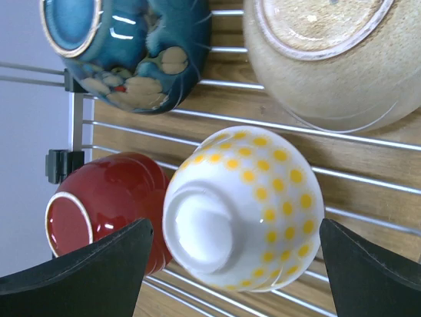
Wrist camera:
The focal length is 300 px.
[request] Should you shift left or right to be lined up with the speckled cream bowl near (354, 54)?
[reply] right
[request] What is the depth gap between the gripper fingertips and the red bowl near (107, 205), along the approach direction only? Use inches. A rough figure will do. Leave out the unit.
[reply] 2
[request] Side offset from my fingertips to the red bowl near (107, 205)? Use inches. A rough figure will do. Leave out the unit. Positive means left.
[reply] 4
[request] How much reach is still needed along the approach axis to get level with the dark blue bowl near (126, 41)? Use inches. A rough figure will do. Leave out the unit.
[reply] 4
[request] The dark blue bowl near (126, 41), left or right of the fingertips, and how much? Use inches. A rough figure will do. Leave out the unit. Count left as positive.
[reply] 3
